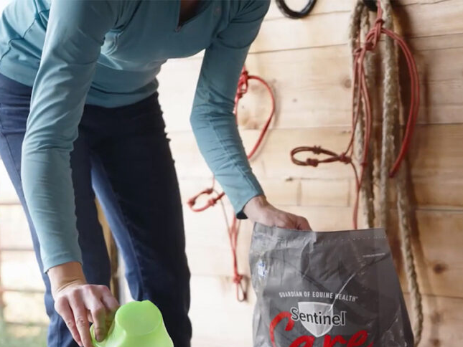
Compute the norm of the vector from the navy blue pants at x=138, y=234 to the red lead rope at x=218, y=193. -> ~1.9 ft
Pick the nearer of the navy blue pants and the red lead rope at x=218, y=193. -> The navy blue pants
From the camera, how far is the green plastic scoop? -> ~6.9 ft
